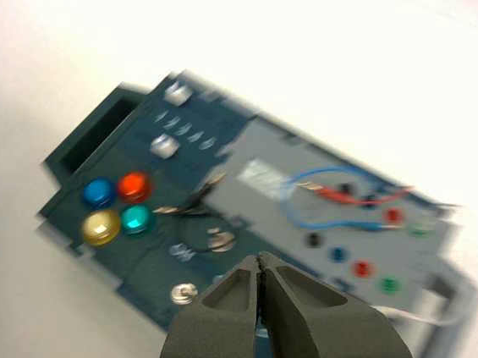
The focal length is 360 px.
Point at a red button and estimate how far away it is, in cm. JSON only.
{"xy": [133, 185], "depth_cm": 33.2}
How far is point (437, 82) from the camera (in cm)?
46.0
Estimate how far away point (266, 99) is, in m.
0.473
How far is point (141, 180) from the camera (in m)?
0.334
